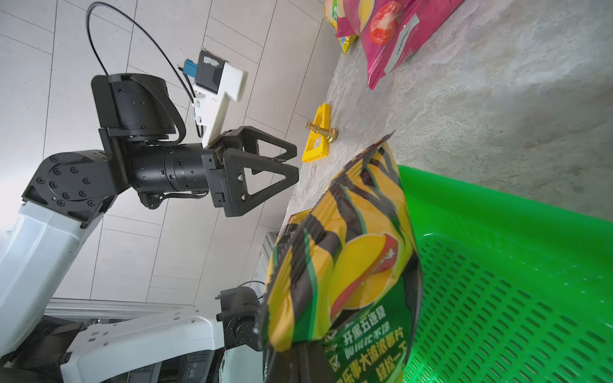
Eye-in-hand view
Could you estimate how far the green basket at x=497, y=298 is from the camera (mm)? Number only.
169
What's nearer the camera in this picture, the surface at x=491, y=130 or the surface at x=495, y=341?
surface at x=495, y=341
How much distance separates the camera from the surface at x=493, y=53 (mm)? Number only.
225
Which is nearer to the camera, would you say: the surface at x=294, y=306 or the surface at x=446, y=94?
surface at x=294, y=306
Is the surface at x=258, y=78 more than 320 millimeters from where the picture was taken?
Yes.
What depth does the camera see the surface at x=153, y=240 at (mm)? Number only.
607
